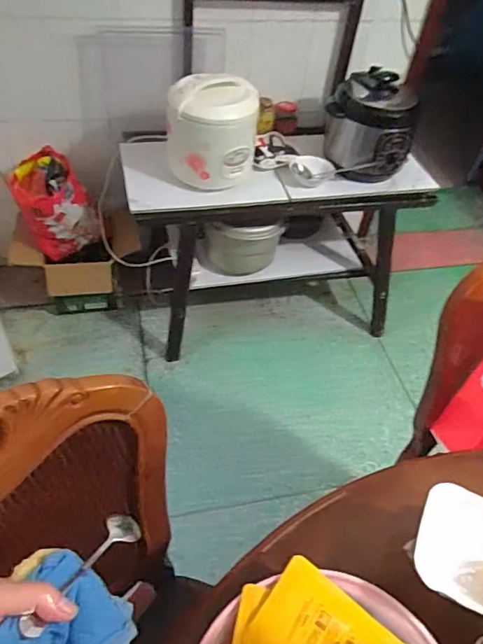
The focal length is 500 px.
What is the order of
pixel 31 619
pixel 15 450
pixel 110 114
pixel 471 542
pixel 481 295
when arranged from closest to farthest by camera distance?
1. pixel 31 619
2. pixel 15 450
3. pixel 471 542
4. pixel 481 295
5. pixel 110 114

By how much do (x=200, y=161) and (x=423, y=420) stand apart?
0.90 meters

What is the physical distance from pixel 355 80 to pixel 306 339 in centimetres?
90.1

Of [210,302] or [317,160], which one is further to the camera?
[210,302]

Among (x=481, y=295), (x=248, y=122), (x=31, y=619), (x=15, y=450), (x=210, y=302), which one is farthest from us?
(x=210, y=302)

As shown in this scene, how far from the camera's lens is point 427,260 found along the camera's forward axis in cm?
239.8

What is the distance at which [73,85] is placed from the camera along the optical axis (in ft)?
4.99

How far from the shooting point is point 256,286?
2038 millimetres

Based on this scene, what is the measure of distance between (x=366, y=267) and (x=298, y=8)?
2.830 ft

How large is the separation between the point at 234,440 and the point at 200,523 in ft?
0.92

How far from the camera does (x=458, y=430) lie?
95.1 centimetres

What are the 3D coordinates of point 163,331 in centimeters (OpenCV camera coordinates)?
(-29.0, 3.5, 186.9)

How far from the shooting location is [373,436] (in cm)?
168.4

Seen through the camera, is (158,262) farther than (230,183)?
Yes

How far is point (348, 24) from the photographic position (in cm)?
160.4

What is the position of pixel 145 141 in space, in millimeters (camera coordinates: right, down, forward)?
(-319, -600, 1666)

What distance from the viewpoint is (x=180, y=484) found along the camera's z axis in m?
1.51

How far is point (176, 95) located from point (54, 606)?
122.3 cm

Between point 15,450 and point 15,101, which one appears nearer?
point 15,450

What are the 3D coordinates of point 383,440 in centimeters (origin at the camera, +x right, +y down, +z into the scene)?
(47.3, 39.6, 167.8)

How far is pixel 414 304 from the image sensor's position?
2076 mm

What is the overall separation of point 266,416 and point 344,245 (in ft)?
2.35

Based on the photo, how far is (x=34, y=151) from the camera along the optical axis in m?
1.63
